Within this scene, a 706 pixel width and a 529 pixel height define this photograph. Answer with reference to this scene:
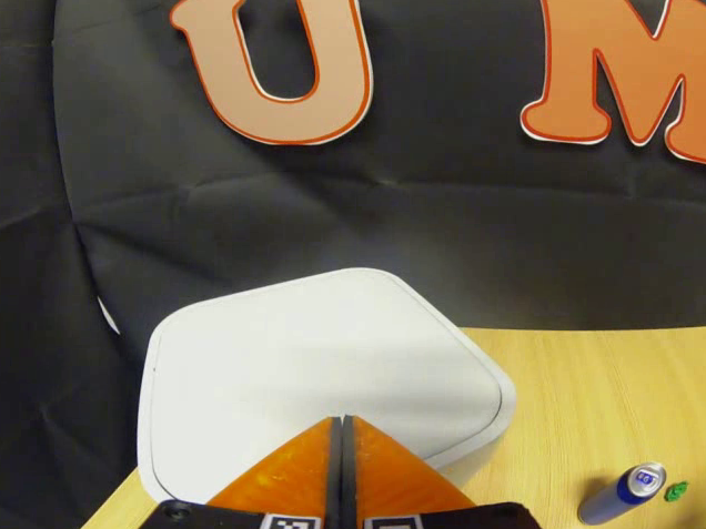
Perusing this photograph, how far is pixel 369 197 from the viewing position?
0.522 meters

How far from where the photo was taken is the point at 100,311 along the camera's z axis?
63.3 centimetres

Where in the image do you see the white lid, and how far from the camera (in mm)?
[295, 351], 235 mm

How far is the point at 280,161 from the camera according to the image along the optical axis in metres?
0.520

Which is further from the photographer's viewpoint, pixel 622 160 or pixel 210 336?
pixel 622 160

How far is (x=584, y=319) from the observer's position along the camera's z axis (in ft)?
1.851

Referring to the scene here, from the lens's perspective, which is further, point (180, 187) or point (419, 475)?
point (180, 187)

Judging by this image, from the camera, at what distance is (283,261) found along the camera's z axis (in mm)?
641

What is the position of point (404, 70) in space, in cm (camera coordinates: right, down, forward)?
(6.9, -28.1, 38.8)

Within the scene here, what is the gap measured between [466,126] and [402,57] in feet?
0.437

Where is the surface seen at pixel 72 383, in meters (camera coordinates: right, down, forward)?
(-0.586, 0.291, 0.535)

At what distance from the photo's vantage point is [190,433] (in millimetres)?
164

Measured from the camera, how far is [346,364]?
0.220m

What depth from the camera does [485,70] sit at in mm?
359

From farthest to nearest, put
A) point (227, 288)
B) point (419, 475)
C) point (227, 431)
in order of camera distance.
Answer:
point (227, 288)
point (227, 431)
point (419, 475)

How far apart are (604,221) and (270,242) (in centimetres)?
56.0

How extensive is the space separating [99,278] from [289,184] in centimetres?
49.6

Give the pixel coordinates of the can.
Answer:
(622, 495)

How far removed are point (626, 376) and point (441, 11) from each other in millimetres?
729
